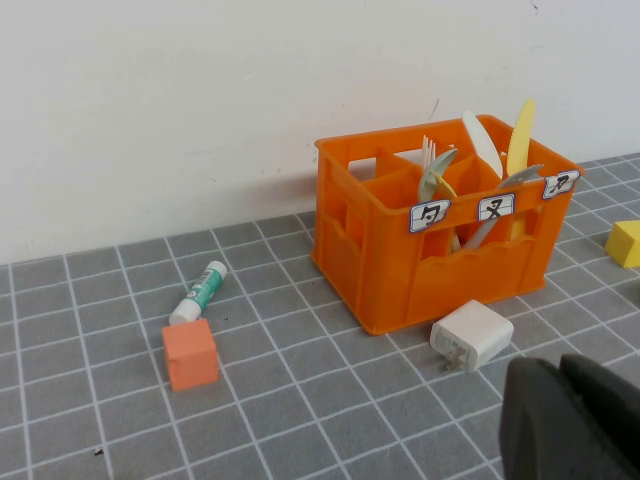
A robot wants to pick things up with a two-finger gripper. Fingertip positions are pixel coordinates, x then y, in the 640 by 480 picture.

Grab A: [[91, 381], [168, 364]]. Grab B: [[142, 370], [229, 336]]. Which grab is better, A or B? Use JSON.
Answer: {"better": "B", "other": "finger_hits_object"}

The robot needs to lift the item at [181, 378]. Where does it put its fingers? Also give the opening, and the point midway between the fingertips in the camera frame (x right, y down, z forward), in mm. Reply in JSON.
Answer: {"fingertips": [[154, 371], [227, 354]], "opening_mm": 58, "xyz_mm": [-101, 92, 488]}

